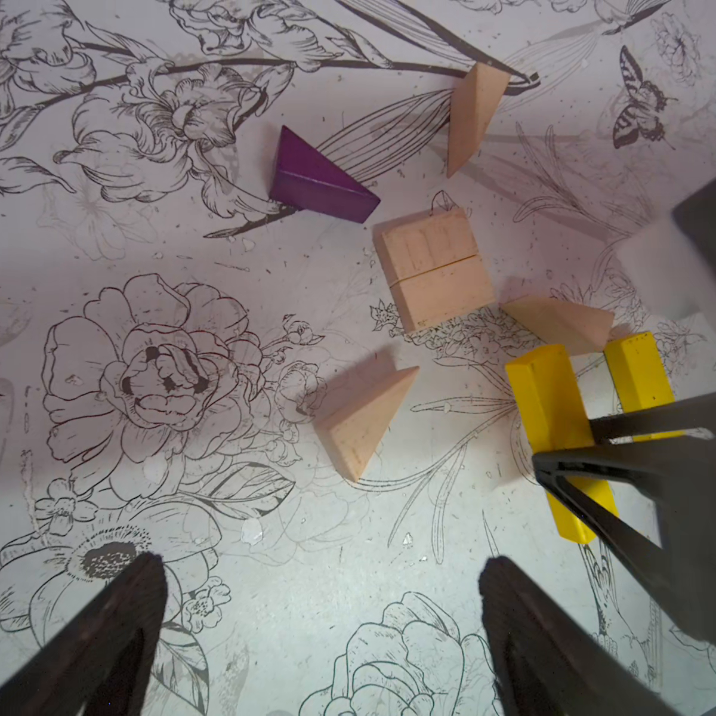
How far to the left or right of where the gripper is pointing is the yellow bar located at (x=542, y=376)? (Unit: m) Positive means right.
0.108
Determine if the end effector, advanced 0.2 m along its pointing direction, would still be short of the yellow bar located at (x=542, y=376). (Y/N)
N
